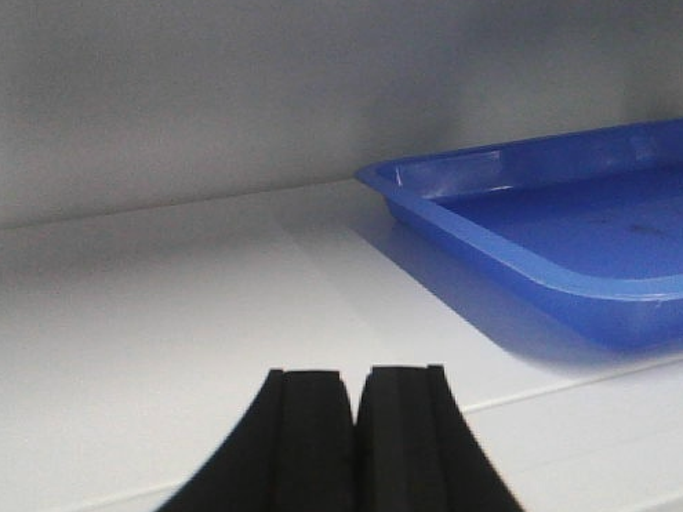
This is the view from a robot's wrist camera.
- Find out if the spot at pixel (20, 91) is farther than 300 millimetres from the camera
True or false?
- true
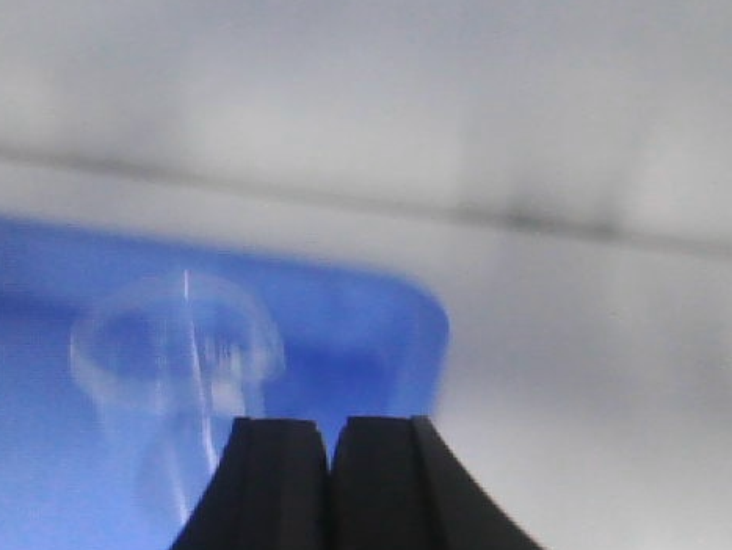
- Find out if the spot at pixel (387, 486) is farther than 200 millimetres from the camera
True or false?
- false
